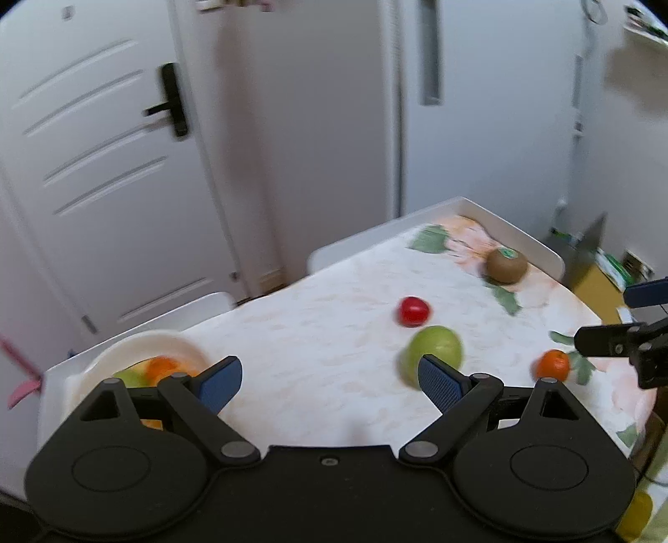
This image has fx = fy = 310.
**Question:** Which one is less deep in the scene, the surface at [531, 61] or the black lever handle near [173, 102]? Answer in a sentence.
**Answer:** The surface at [531, 61] is closer.

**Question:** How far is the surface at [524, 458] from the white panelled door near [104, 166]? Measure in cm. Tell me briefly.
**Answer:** About 120.2 centimetres.

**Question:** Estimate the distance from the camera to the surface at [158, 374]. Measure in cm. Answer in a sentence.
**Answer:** I'd say 25.3 centimetres.

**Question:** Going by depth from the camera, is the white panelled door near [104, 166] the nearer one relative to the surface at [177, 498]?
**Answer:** no

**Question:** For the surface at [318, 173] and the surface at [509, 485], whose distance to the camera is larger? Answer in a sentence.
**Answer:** The surface at [318, 173] is deeper.

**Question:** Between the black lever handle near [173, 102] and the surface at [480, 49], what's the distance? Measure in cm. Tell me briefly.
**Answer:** Best guess: 91.1 centimetres.

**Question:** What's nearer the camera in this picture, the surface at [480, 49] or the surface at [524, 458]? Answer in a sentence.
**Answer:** The nearer one is the surface at [524, 458].

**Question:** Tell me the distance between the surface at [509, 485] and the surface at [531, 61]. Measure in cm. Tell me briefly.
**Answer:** Close to 80.9 centimetres.

